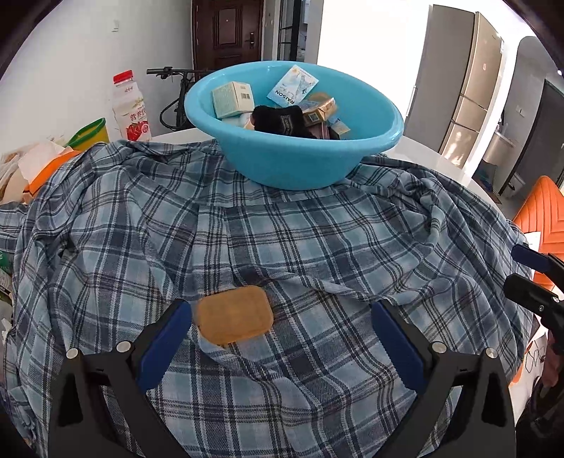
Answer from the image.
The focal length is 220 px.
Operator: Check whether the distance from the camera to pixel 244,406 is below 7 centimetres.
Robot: No.
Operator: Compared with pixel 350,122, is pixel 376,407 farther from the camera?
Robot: No.
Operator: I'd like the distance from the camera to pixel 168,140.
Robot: 41.2 centimetres.
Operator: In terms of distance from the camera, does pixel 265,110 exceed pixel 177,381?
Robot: Yes.
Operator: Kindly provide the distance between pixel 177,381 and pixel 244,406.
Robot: 5.8 centimetres.
